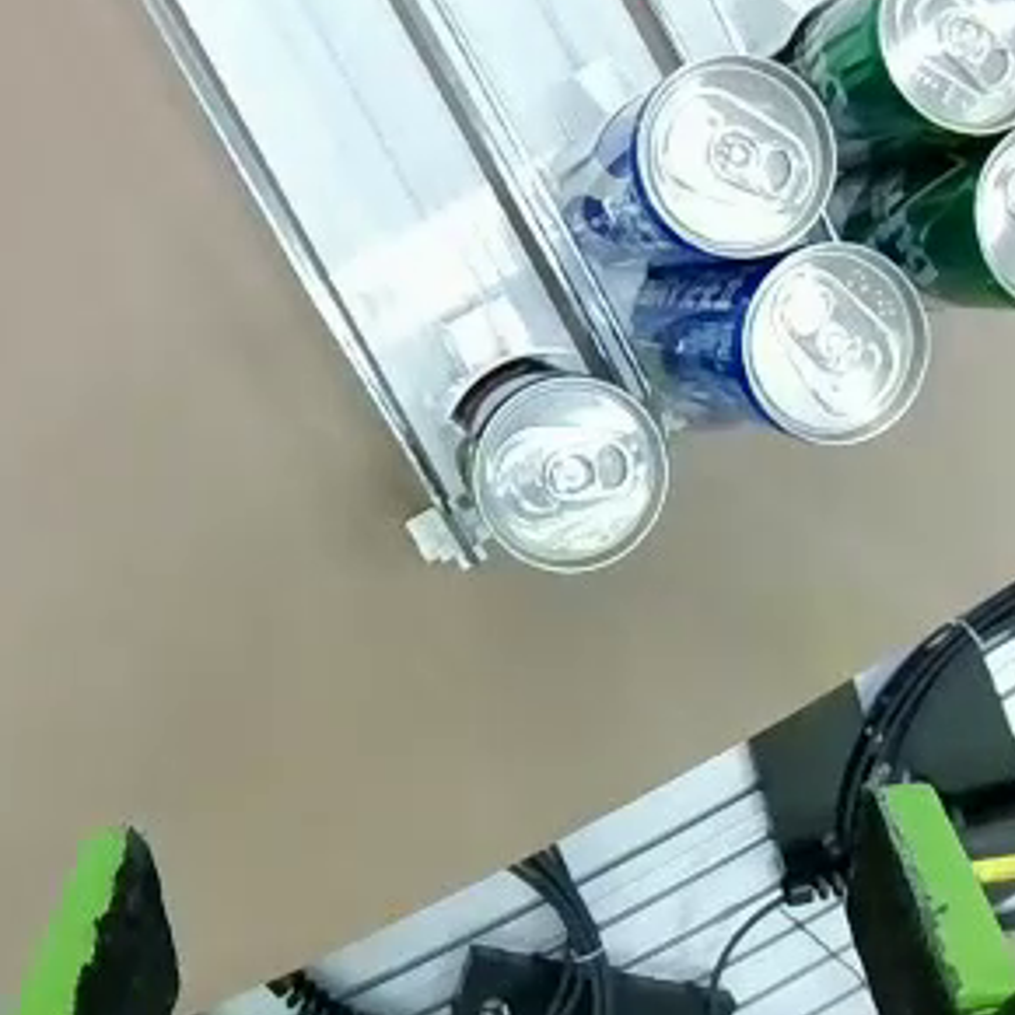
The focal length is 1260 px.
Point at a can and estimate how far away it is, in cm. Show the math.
Location: (806, 344)
Endpoints: (771, 265), (796, 434)
Apparent size = sqrt((796 - 771)^2 + (434 - 265)^2) = 171 px
True size ≈ 4.8 cm
Distance = focal length * true size / apparent size = 1260 * 4.8 / 171 = 35.4 cm
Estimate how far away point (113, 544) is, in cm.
46.5
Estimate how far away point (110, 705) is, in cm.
47.2
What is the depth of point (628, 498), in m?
0.353
